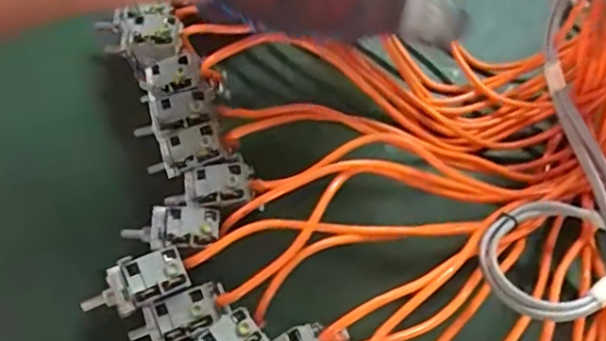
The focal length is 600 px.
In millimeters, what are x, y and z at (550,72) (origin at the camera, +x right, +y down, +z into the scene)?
(150, -60, 364)

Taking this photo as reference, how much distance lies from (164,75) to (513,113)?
0.233 m

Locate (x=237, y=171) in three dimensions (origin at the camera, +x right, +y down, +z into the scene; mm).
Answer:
(-38, 1, 348)

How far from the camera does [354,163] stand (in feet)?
1.081

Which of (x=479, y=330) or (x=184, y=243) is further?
(x=479, y=330)

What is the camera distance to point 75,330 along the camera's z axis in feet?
1.188

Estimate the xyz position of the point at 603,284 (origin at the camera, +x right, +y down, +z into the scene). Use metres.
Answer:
(0.154, 0.058, 0.306)

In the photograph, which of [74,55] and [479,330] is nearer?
[479,330]

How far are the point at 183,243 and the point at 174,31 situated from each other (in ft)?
0.464

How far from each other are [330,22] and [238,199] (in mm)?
112

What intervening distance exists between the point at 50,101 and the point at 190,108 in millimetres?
150

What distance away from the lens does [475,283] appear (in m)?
0.325

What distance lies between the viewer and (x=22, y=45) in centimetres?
39.9

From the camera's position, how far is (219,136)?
35.3 cm

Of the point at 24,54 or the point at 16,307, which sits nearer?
the point at 16,307

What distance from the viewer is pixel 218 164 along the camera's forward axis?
1.151ft

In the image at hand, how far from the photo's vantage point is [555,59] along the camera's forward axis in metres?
0.364

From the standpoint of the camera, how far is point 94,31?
0.413 m

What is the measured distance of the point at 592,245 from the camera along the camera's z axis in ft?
1.144

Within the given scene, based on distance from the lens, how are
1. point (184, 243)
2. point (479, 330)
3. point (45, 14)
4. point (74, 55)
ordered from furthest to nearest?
point (74, 55) > point (479, 330) > point (184, 243) > point (45, 14)

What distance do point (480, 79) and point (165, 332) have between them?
0.872 ft

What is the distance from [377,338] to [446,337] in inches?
1.87

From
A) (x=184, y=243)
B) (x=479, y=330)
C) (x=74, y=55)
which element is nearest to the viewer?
(x=184, y=243)
